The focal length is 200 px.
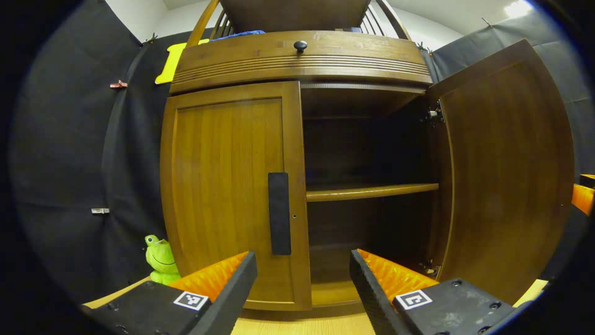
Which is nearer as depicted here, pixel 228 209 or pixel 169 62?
pixel 228 209

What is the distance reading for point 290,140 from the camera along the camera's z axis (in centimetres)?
33.0

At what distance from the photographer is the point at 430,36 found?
3.517ft

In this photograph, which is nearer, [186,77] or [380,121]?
[186,77]

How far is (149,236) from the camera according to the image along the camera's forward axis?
437 millimetres

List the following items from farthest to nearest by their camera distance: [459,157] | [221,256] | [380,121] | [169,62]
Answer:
[169,62], [380,121], [221,256], [459,157]

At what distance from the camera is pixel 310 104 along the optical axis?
0.474 metres

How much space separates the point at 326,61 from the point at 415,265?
0.560 metres

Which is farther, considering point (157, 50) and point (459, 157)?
point (157, 50)

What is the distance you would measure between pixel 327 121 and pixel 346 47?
38.0cm

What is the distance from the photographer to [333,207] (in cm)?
68.9

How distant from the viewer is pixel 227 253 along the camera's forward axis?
32.6 cm

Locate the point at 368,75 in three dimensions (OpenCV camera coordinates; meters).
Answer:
(0.139, -0.203, 0.331)

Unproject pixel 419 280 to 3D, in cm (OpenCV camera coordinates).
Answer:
(7.0, 7.6, 8.1)

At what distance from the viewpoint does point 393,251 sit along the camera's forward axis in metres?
0.515

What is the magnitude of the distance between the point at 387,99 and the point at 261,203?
0.378 meters

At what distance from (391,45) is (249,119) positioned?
37.5 centimetres

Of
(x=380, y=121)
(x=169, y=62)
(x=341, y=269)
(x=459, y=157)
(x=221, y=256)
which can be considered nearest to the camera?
(x=459, y=157)

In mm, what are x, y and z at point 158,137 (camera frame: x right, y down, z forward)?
(-655, -155, 755)

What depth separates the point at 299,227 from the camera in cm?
32.3

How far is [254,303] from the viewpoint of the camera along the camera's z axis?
1.068 feet

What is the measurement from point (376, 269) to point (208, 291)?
105mm

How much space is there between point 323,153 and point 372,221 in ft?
1.143
